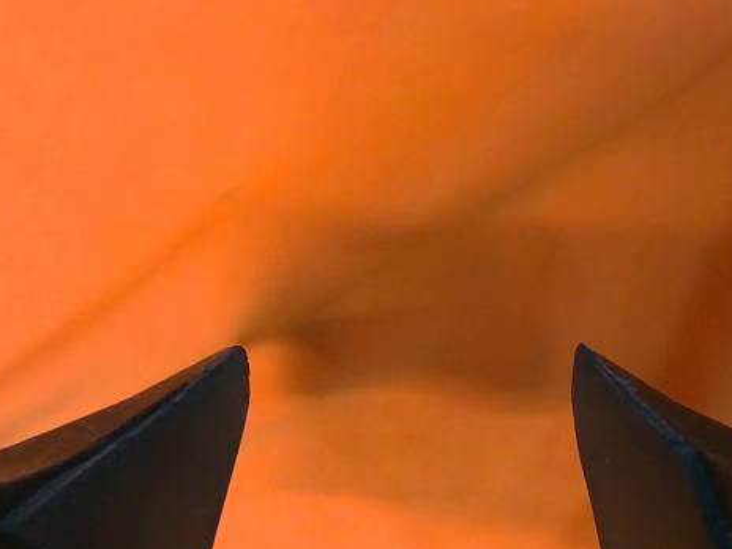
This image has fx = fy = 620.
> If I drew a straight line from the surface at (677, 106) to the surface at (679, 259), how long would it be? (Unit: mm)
38
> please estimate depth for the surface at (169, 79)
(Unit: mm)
152
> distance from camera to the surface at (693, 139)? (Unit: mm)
138
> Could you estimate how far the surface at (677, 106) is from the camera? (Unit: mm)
137
